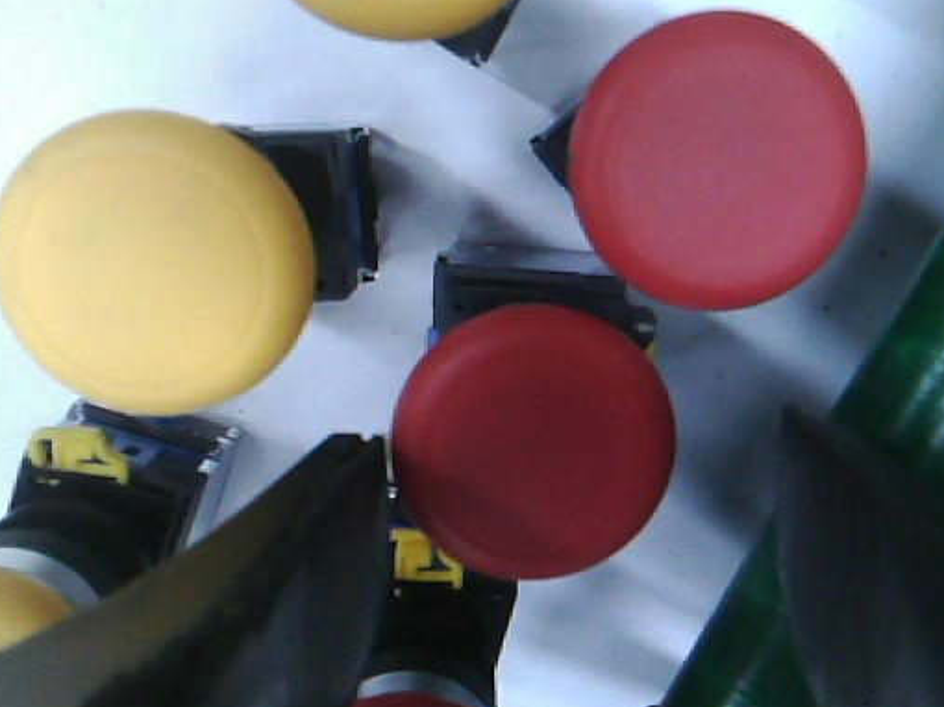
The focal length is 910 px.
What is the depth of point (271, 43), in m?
0.179
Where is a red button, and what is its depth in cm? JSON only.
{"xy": [717, 171], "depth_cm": 11.4}
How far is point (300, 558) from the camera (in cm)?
8.9
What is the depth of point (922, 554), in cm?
8.6
